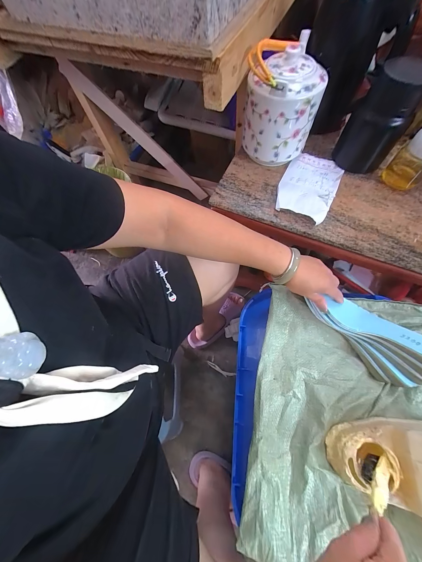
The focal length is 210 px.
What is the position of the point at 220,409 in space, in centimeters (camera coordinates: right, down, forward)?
(3.4, 45.3, 74.5)

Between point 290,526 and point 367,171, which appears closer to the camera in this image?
point 290,526

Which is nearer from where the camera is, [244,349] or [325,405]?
[325,405]

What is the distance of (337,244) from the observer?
444mm

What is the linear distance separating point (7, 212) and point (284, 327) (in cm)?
43.8

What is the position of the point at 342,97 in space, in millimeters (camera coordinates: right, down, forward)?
(312, -435, 500)

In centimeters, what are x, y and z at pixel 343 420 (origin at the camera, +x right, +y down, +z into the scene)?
(23.2, 24.5, 37.1)

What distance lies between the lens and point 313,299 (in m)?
0.399

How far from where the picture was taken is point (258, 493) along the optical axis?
0.320 meters

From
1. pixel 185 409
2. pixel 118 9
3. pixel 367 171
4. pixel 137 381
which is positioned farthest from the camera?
pixel 185 409

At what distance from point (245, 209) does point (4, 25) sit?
2.032 feet

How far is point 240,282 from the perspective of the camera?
837 mm

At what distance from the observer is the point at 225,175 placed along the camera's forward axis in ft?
1.753

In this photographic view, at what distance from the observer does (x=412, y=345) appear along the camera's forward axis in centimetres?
35.2

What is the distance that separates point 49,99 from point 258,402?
5.966 feet

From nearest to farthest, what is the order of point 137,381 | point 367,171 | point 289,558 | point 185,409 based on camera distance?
point 137,381 → point 289,558 → point 367,171 → point 185,409

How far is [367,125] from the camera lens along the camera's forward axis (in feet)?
1.437

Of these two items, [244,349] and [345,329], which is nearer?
[345,329]

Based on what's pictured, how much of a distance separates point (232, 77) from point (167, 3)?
5.38 inches

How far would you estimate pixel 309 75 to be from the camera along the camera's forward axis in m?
0.388

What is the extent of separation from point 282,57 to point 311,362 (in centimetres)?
58.0

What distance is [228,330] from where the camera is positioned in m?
0.803

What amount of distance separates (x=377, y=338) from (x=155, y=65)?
64.4 centimetres
